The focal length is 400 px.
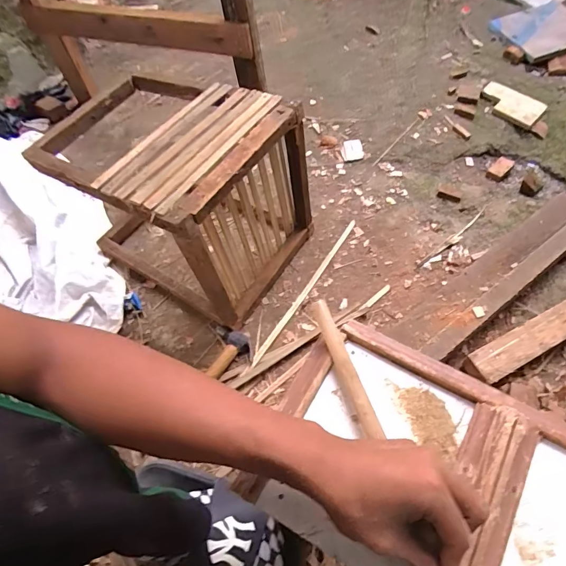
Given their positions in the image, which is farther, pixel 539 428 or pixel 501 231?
pixel 501 231

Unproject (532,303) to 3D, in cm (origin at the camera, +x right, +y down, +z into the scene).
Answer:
(48.6, 4.0, 73.4)

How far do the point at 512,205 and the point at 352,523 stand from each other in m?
0.84

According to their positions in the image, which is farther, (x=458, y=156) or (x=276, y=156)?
(x=458, y=156)

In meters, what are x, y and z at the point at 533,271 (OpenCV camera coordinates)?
(0.465, -0.020, 0.702)

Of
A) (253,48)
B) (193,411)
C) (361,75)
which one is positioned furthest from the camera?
(361,75)

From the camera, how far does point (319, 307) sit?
422mm

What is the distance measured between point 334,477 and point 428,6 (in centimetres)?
166.7

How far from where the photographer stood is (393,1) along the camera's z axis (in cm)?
148.0

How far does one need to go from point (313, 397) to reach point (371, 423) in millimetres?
62

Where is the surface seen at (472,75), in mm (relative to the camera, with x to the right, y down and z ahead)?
(567, -615, 1170)

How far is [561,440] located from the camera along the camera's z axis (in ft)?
1.08

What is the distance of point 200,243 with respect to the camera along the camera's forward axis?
563mm

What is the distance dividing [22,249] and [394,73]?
1080 millimetres

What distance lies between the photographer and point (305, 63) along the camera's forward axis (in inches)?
49.45

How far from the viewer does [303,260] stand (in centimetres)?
85.0

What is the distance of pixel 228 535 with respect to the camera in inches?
20.09

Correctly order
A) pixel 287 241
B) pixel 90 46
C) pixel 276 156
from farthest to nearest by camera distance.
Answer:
1. pixel 90 46
2. pixel 287 241
3. pixel 276 156

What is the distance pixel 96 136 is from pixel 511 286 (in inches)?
44.41

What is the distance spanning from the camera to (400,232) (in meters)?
0.86

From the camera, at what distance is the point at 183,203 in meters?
0.54

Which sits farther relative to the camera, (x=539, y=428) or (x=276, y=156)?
(x=276, y=156)

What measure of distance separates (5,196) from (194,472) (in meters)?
0.69
